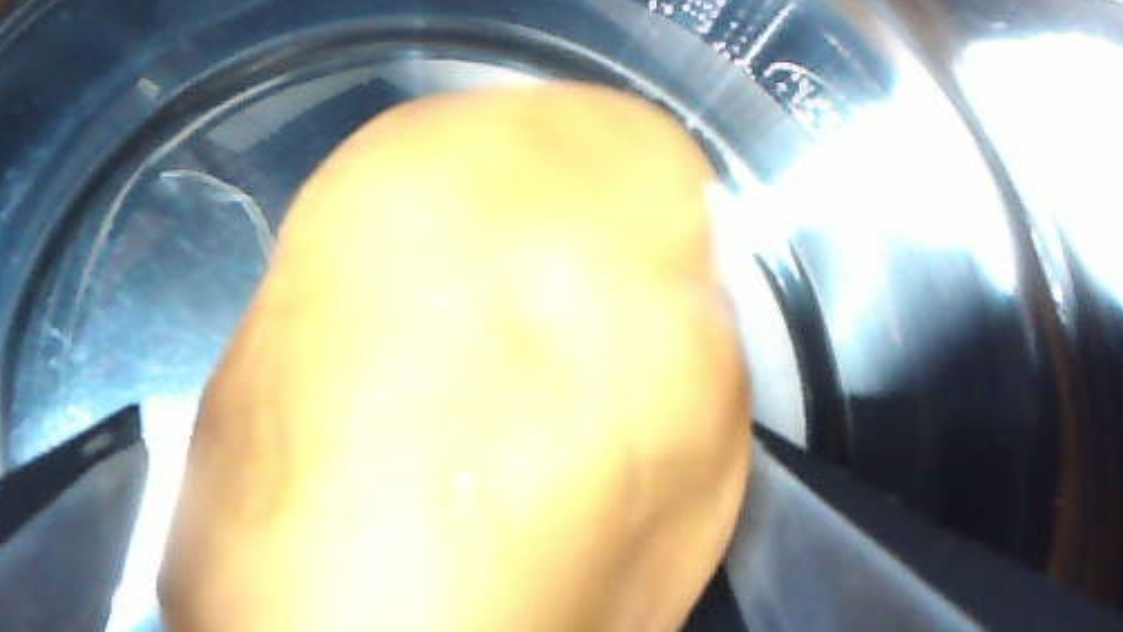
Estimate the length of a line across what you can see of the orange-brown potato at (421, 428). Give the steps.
True size ≈ 5.9 cm
Opposite edges: (195, 428), (751, 428)
Size in pixels = 751 - 195 = 556 px
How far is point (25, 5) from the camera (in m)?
0.148
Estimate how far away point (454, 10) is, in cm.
16.5
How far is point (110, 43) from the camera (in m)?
0.159
